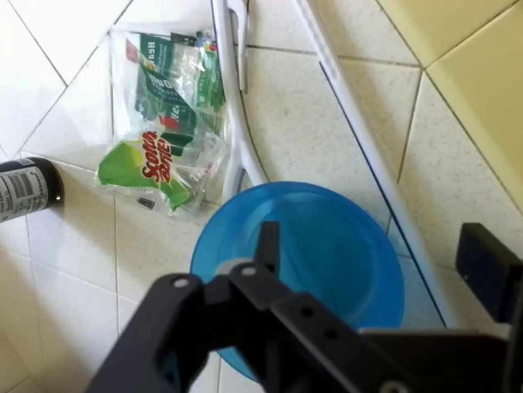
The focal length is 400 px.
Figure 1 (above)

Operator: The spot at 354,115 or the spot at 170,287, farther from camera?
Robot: spot at 354,115
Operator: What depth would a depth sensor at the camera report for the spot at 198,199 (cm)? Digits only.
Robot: 27.8
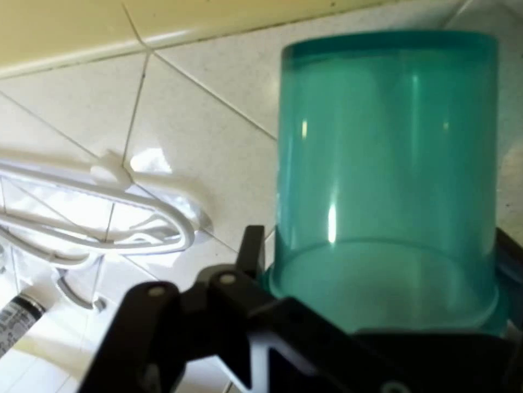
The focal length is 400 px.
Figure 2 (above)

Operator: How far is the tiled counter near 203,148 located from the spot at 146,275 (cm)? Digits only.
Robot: 18.5
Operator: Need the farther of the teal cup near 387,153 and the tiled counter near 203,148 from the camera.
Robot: tiled counter
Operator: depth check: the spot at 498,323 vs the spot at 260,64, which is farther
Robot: spot at 260,64
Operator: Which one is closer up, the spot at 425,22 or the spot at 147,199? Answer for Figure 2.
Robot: spot at 425,22
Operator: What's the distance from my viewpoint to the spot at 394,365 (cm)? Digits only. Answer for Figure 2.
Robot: 7.2
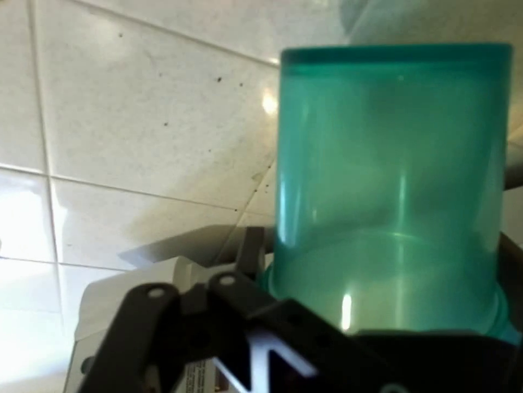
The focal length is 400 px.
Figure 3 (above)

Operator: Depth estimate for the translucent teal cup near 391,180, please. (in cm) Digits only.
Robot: 13.1
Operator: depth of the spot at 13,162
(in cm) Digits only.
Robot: 21.6
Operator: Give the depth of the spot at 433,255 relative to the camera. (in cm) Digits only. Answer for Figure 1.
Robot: 22.2
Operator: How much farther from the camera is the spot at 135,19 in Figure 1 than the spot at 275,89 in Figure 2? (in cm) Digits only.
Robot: 8.1
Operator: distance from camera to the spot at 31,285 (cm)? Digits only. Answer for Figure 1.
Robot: 40.4
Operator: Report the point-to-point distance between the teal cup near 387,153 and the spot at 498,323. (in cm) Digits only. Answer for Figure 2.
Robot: 6.8
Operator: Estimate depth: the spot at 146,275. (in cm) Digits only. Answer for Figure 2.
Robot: 37.8
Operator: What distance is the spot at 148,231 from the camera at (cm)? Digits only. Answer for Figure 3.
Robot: 27.7
